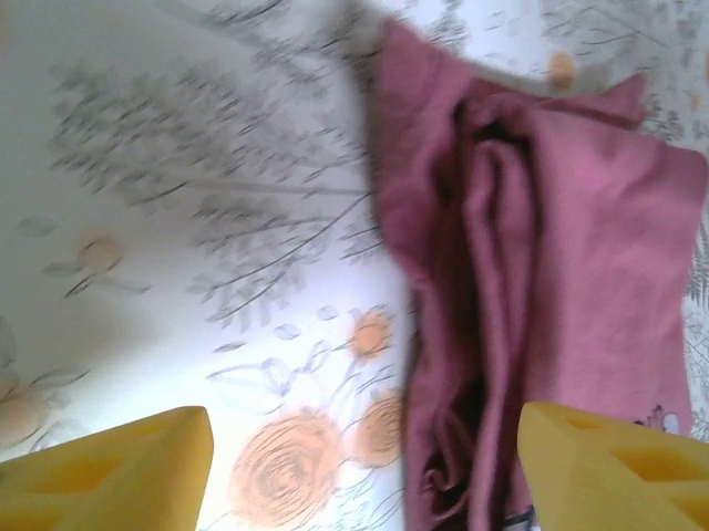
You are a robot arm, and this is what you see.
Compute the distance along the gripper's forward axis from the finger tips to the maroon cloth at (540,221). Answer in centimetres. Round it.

5

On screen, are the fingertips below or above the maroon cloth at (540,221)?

below

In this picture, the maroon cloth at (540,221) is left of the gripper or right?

right

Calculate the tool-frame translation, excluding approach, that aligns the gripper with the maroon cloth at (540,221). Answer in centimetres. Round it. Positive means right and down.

(5, -3)

